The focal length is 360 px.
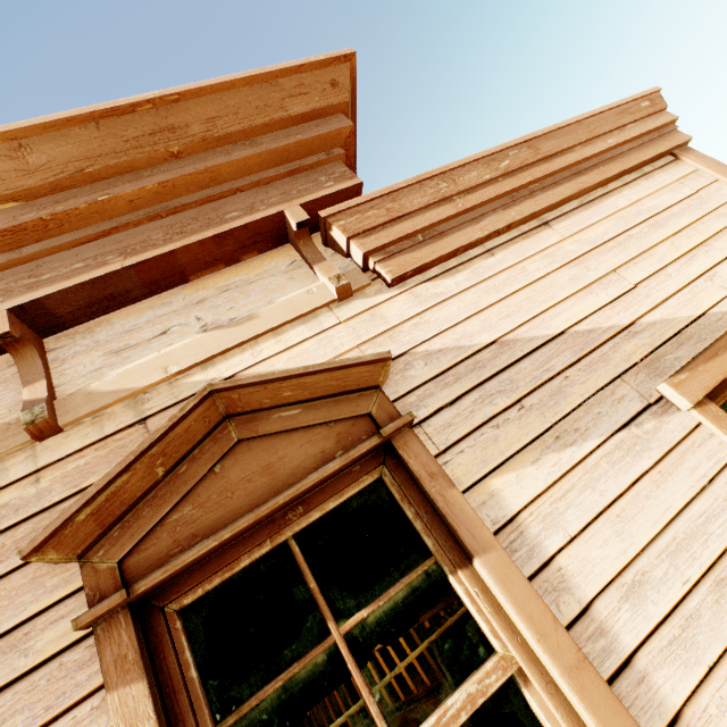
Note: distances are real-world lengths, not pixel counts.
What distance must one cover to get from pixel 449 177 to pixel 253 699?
2576 mm

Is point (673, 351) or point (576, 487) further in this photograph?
point (673, 351)

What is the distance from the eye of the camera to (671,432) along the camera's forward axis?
154 cm

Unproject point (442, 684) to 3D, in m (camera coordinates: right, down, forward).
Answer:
(1.30, 5.29, 5.99)

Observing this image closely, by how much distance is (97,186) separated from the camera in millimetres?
1788

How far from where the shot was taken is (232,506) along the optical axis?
134 centimetres

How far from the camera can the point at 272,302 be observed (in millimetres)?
1889

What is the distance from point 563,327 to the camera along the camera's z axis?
183 cm

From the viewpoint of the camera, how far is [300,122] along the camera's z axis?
2145 mm

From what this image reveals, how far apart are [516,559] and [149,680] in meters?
1.21

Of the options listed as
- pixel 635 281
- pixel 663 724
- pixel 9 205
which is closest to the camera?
pixel 663 724

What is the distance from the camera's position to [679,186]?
2521 millimetres

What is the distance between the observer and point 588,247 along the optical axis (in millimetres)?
2166

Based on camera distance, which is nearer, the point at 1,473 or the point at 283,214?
the point at 1,473

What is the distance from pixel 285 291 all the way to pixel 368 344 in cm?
56

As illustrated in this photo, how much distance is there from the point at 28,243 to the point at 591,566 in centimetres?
272

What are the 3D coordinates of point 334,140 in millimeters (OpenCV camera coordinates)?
(-174, -1337, 2178)

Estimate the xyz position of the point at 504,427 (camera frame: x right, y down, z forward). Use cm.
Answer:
(60, 27, 154)

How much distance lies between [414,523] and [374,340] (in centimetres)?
83

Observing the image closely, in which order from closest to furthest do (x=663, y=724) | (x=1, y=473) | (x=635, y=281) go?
(x=663, y=724) < (x=1, y=473) < (x=635, y=281)

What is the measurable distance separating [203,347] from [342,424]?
0.76 meters

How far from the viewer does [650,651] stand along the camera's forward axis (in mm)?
1142

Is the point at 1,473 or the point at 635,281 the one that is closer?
the point at 1,473
